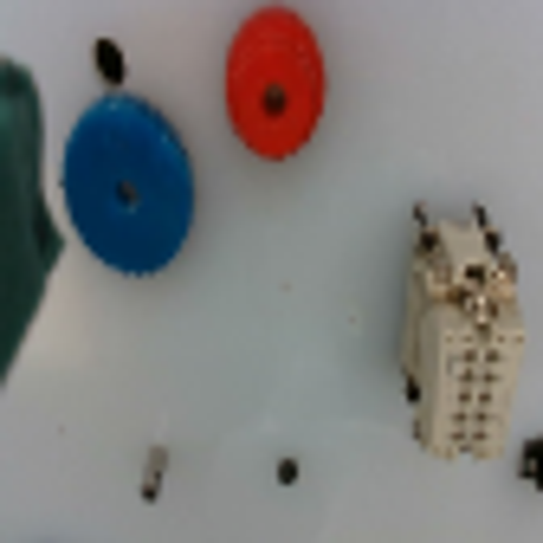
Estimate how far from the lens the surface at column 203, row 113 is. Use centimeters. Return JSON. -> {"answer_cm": 31.2}
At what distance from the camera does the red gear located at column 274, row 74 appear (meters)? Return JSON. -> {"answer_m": 0.265}
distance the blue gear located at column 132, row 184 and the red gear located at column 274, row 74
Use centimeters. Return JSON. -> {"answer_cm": 12.2}
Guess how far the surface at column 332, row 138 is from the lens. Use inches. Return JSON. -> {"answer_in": 12.1}
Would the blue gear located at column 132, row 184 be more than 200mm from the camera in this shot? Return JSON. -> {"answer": true}
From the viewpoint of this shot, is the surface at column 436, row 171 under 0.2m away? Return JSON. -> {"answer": false}
